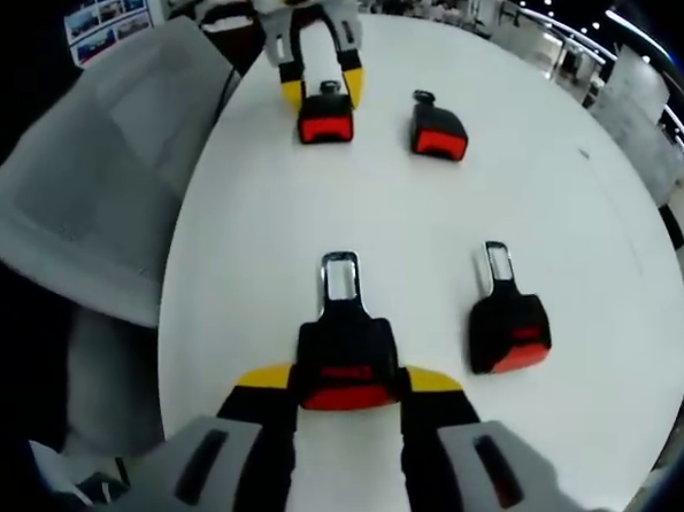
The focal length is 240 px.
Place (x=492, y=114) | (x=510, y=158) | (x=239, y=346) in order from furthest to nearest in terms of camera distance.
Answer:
1. (x=492, y=114)
2. (x=510, y=158)
3. (x=239, y=346)

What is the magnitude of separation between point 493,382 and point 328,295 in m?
0.12

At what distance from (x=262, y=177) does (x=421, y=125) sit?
0.14 m

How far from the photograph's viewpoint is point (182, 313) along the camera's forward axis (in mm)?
138

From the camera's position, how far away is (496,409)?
107 mm

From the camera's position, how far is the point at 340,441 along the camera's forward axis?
0.10 meters

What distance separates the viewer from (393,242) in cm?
16.1

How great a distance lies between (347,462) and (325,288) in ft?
0.34

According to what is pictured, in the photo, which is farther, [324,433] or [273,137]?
[273,137]

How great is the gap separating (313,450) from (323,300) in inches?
3.55

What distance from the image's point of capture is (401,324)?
0.14 metres

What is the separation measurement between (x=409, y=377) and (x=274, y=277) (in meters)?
0.10

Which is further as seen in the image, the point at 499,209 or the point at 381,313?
the point at 499,209

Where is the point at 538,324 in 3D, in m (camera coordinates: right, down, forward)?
(0.111, 0.037, 0.100)

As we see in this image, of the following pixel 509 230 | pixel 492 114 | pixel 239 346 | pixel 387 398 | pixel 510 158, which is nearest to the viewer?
pixel 387 398

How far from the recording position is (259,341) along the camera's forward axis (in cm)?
13.2

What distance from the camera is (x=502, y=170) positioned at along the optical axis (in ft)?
0.66

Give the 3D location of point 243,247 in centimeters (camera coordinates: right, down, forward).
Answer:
(-6.9, -0.6, 16.1)

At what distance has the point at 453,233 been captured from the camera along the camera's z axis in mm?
164

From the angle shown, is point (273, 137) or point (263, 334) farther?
point (273, 137)

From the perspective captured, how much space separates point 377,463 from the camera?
9.8cm

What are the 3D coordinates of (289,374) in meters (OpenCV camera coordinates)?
(-0.022, 0.050, 0.093)

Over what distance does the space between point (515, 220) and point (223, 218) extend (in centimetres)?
24.3
